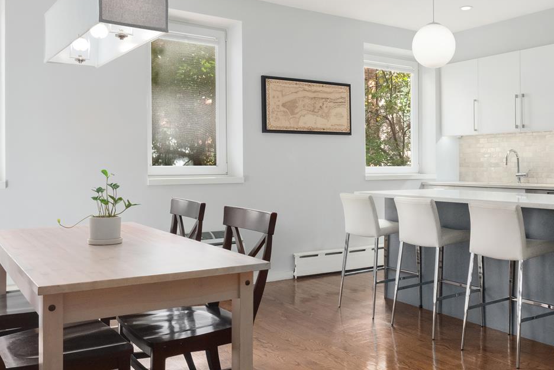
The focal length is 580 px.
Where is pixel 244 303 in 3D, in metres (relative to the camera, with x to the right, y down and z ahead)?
(-0.11, 0.43, 2.18)

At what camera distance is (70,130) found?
463cm

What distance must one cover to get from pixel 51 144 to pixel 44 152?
75mm

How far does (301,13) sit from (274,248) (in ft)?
7.58

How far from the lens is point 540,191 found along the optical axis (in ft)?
17.4

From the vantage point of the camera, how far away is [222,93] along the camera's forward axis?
5.53 m

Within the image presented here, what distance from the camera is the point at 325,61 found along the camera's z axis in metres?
5.89

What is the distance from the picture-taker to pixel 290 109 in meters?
5.63

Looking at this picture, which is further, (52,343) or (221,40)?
(221,40)

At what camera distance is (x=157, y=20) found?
8.13 ft

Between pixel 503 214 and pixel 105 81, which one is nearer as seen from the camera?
pixel 503 214

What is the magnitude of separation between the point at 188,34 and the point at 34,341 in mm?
3544

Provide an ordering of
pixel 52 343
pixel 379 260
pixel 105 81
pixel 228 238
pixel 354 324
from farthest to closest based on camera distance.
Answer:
1. pixel 379 260
2. pixel 105 81
3. pixel 354 324
4. pixel 228 238
5. pixel 52 343

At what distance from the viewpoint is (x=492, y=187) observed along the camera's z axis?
5660 millimetres

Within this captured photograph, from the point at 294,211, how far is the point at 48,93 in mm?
2346

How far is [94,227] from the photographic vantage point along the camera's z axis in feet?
8.79

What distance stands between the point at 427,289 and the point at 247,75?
252cm

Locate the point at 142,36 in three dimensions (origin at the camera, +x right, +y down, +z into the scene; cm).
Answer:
(-56, -64, 259)

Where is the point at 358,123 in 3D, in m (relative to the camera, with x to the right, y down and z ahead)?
(0.88, -0.66, 6.12)

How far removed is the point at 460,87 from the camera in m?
6.33

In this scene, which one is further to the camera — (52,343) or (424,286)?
(424,286)

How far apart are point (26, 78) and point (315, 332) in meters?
2.73

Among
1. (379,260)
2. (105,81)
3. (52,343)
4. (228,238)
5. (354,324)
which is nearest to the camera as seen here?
(52,343)
